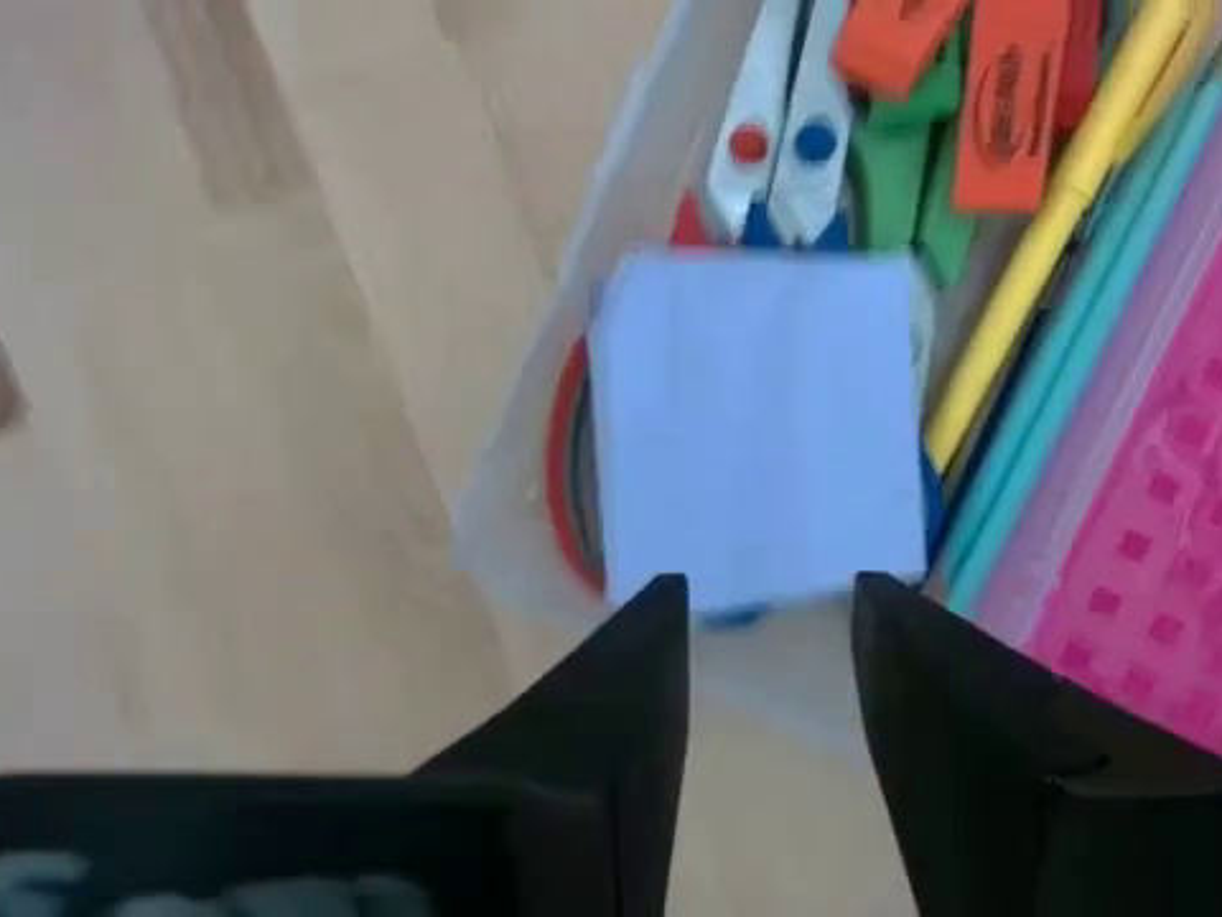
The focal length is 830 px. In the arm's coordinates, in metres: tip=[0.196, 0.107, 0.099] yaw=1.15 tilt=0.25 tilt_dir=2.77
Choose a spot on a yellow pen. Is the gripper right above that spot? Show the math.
Yellow pen: pixel (1067, 217)
Where the gripper would land: (744, 513)
Offset right in the picture ≈ 0.079 m
Offset up in the picture ≈ 0.067 m
Picture right, in the arm's axes = (cos(yaw), sin(yaw)) = (cos(1.15), sin(1.15)) = (0.408, 0.913)
Picture up, in the arm's axes = (-sin(yaw), cos(yaw)) = (-0.913, 0.408)
Move = offset right × picture right + offset up × picture up = 0.079 × (0.408, 0.913) + 0.067 × (-0.913, 0.408) = (-0.029, 0.099) m
Goal = tip + move = (0.196, 0.107) + (-0.029, 0.099) = (0.167, 0.206) m
Length of the move = √((-0.029)² + 0.099²) = 0.103 m
Lined up (within 0.02 m)? 0.103 ≥ 0.02, so no
